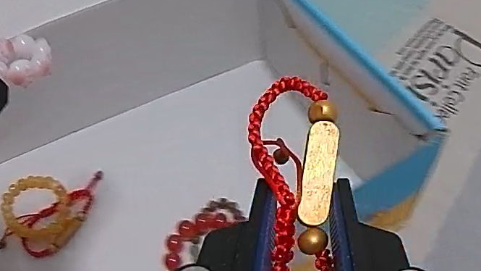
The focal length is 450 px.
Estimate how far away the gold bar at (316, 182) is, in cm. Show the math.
Physical size ~ 3.0 cm
Opposite edges: (312, 226), (324, 120)
Size in the image = sqrt((324 - 312)**2 + (226 - 120)**2) = 107 px
Depth = focal length * physical size / size in the image = 450 * 3.0 / 107 = 12.6 cm
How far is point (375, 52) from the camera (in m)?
0.488
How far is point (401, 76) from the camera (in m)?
0.464
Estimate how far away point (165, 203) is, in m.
0.338
